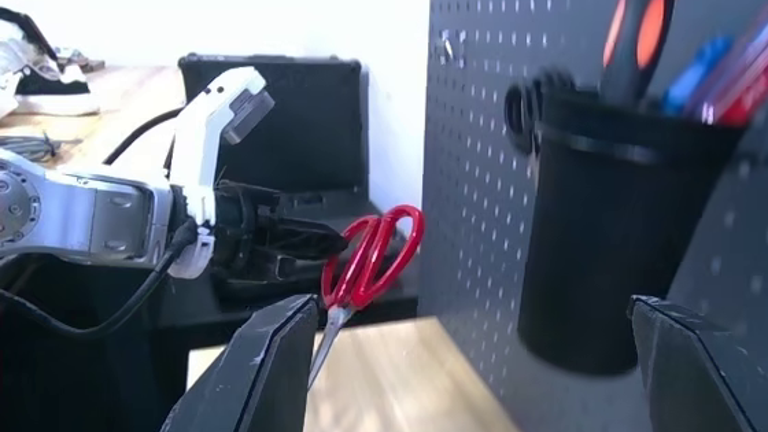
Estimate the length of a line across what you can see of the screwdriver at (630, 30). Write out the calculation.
Physical size ~ 2.5 cm
Endpoints: (610, 25), (664, 41)
Size in the image = sqrt((664 - 610)**2 + (41 - 25)**2) = 56 px
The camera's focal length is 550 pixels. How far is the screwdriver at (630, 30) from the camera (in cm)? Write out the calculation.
Distance = focal length * physical size / size in the image = 550 * 2.5 / 56 = 24.6 cm
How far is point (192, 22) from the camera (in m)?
1.853
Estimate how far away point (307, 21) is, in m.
1.811
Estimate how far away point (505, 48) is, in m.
0.455
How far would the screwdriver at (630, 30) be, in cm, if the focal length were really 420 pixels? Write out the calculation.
Distance = focal length * physical size / size in the image = 420 * 2.5 / 56 = 18.8 cm
